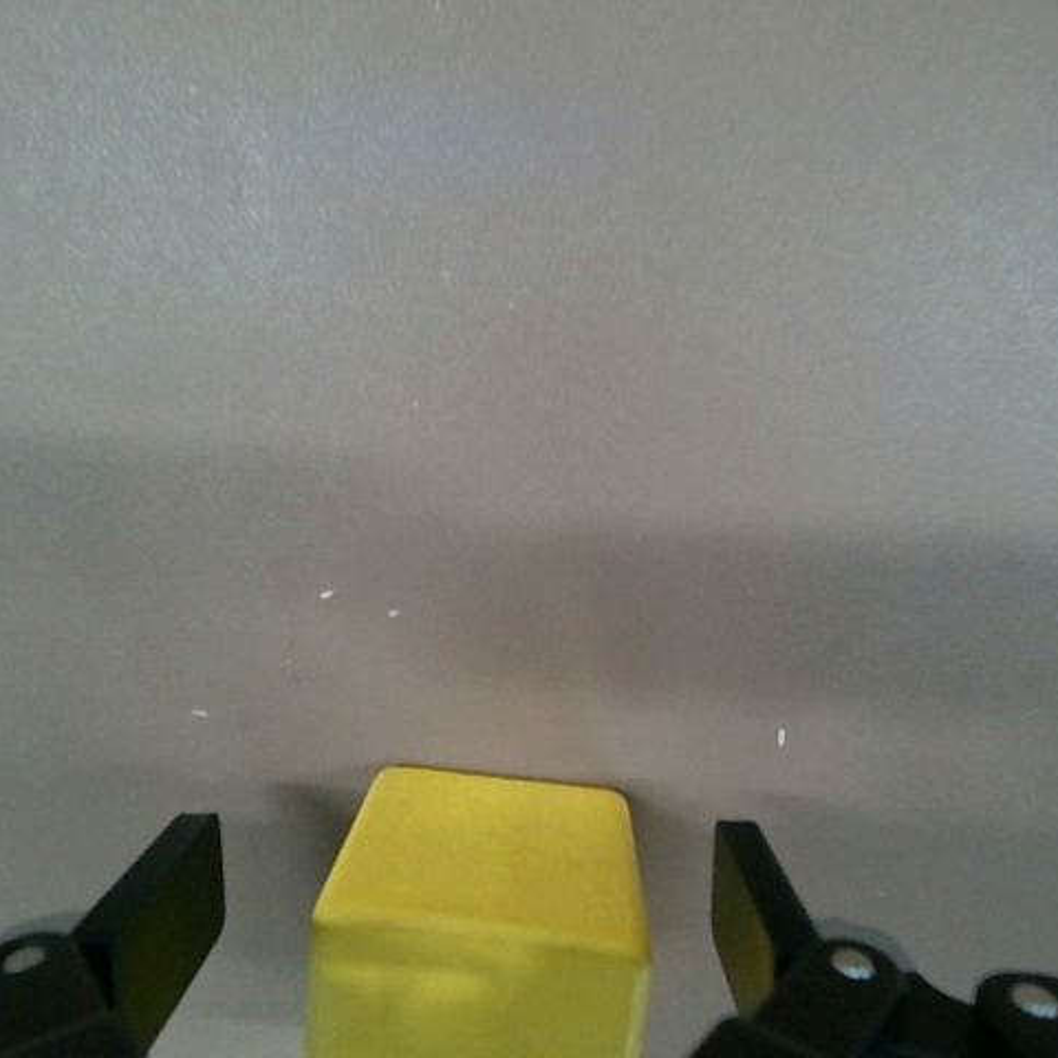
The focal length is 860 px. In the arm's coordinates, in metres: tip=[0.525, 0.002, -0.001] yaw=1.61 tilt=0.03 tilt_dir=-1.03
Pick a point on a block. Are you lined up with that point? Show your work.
Block: at (483, 902)
Where the gripper would land: (476, 842)
Error right in the picture ≈ 0.005 m
Error up in the picture ≈ 0.013 m (measured in the arm's xy plane; from this camera angle, the point appears below the landing spot)
Picture right, in the arm's axes = (cos(yaw), sin(yaw)) = (cos(1.61), sin(1.61)) = (-0.039, 0.999)
Picture up, in the arm's axes = (-sin(yaw), cos(yaw)) = (-0.999, -0.039)
Move = error right × picture right + error up × picture up = 0.005 × (-0.039, 0.999) + 0.013 × (-0.999, -0.039) = (-0.013, 0.004) m
Target = tip + move = (0.525, 0.002) + (-0.013, 0.004) = (0.512, 0.006) m
Length of the move = √((-0.013)² + 0.004²) = 0.014 m
Lined up (within 0.02 m)? 0.014 < 0.02, so yes
